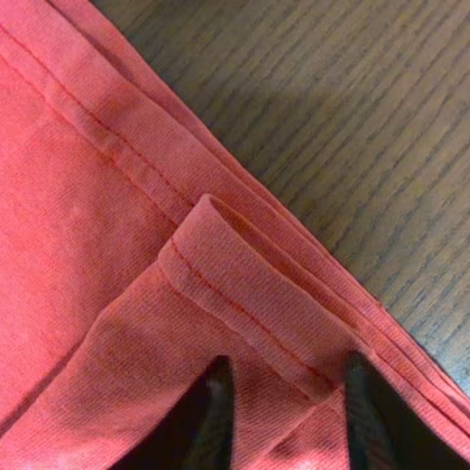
Operator: Is the fabric at (x=94, y=260) on the gripper's right or left side?
Robot: left
Operator: What depth would a depth sensor at the camera report for the fabric at (x=94, y=260) in cm? Digits only.
Robot: 10.9
Operator: Where is the fabric at (x=94, y=260) vertically relative to where my hand is pointing, in the wrist camera image in cm?
Robot: 1.9 up
